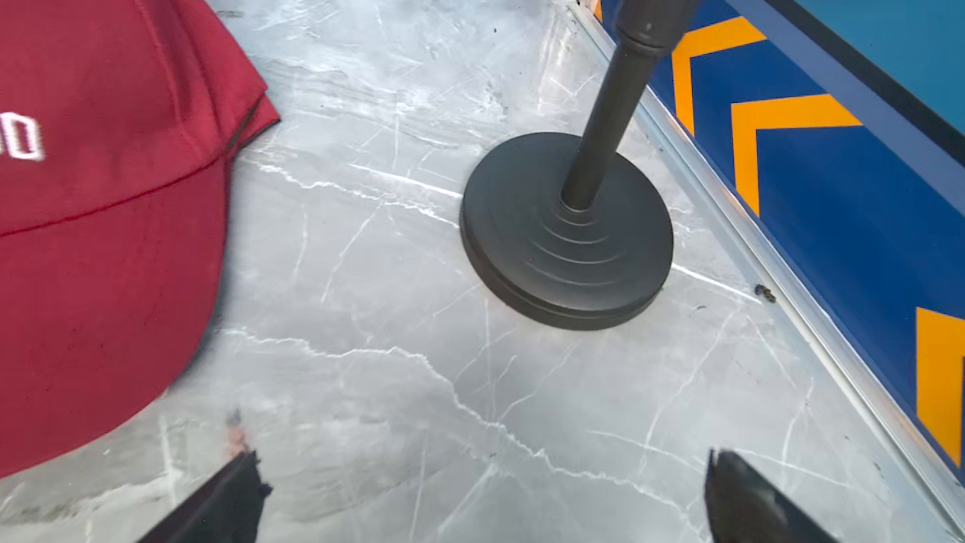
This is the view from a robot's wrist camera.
How far does the arm still need to advance before the fingertips are even with the red cap?
1: 10.4 cm 2: 21.7 cm 3: 45.5 cm
Answer: 1: 10.4 cm
State the lateral offset of the red cap with respect to the gripper tips.
1: 15.8 cm left 2: 15.8 cm right
Answer: 1: 15.8 cm left
What is the vertical displacement of the red cap from the gripper axis in the gripper's frame?
1: 5.0 cm up 2: 5.0 cm down
Answer: 1: 5.0 cm up
